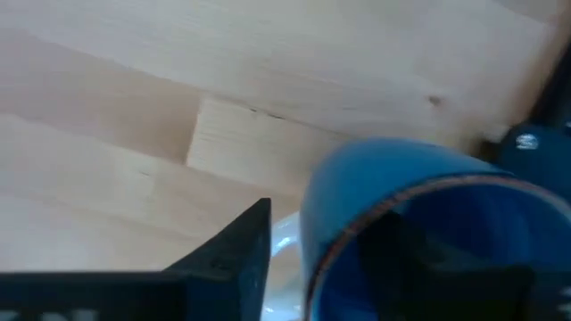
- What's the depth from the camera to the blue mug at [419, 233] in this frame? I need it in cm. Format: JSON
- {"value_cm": 7.5}
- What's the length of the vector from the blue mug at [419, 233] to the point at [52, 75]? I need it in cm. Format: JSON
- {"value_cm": 19.4}
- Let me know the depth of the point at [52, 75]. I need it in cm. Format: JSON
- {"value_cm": 15.8}
